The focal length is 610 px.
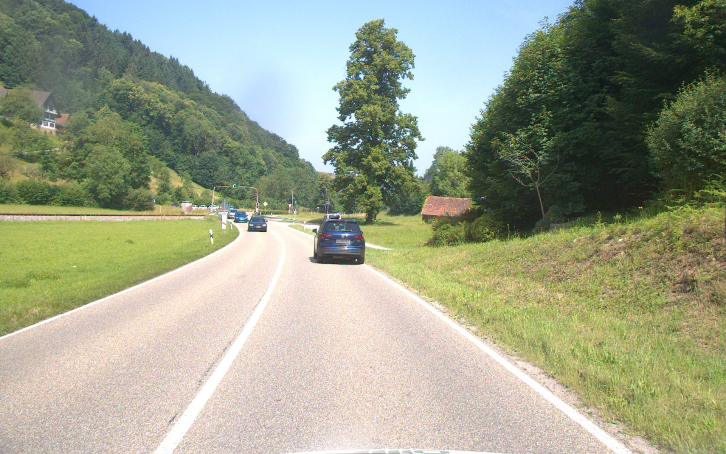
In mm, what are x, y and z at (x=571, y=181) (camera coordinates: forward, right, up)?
(28495, 9443, 1870)

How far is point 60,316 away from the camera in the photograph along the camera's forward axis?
9879 millimetres

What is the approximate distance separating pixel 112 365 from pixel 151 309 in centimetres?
423

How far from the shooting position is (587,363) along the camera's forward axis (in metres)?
6.64

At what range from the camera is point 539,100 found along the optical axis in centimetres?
2683

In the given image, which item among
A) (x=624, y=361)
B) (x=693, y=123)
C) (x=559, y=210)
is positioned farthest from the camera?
(x=559, y=210)

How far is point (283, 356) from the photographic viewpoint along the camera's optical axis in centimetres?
698

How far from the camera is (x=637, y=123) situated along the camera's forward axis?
21322mm

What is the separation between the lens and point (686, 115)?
16.3 meters

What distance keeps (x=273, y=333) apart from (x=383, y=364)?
2.30m

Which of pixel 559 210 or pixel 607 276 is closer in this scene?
pixel 607 276

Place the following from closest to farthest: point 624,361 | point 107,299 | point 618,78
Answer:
point 624,361, point 107,299, point 618,78

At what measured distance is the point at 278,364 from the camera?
6.77 m

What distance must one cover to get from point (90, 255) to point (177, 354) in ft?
86.6

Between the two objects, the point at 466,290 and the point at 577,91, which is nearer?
the point at 466,290

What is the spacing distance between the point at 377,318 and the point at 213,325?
2.63 meters

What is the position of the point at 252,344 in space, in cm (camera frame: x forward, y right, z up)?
(766, -147, -145)

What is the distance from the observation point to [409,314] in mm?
10527

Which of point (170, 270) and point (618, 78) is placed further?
point (618, 78)

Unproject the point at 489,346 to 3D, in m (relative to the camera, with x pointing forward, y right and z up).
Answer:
(7.78, 1.53, -1.50)

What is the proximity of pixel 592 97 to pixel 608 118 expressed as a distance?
2.05 metres

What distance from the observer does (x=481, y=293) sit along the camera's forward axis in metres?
11.6

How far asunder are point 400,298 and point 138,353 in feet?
21.3
